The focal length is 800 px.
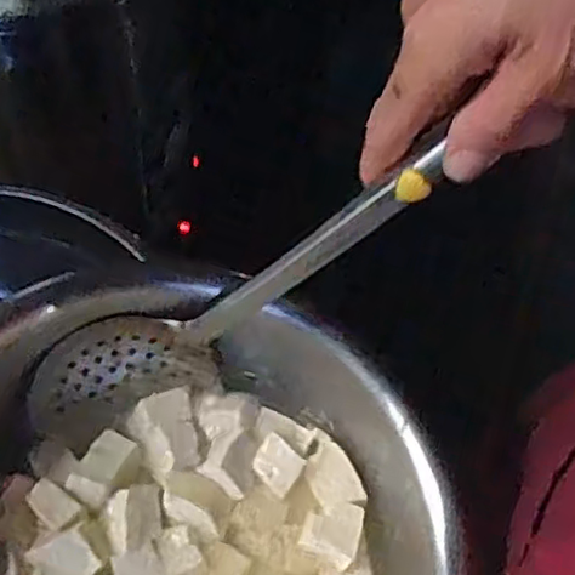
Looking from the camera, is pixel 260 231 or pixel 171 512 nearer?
pixel 171 512

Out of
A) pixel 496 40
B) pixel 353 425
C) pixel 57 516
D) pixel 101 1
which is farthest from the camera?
pixel 101 1

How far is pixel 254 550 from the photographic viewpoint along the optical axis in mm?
453

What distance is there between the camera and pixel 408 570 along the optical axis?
17.97 inches

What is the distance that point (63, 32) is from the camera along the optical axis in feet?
2.975

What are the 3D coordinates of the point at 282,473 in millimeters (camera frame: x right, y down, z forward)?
(-4, 108, 467)

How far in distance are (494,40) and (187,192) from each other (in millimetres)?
889

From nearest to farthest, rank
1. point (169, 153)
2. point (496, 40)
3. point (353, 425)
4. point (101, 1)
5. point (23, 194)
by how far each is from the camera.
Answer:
point (496, 40) < point (353, 425) < point (23, 194) < point (101, 1) < point (169, 153)

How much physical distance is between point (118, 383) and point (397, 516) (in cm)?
18.5

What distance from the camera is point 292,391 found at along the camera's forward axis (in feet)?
1.633

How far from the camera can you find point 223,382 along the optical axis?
499mm

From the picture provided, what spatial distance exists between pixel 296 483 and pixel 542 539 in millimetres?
136

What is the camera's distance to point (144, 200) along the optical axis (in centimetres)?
114.7

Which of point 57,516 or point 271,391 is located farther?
point 271,391

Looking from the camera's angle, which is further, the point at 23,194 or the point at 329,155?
the point at 329,155

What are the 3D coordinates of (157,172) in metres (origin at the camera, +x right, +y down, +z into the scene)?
(-0.186, -0.163, 1.127)

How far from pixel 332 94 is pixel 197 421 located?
725 millimetres

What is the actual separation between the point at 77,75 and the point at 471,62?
2.461ft

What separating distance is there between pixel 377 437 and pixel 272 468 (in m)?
0.065

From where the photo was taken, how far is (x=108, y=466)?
46.0cm

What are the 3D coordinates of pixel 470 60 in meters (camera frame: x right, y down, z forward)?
(0.070, -0.088, 0.315)

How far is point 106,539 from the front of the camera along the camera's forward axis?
1.446ft

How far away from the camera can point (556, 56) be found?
300 mm
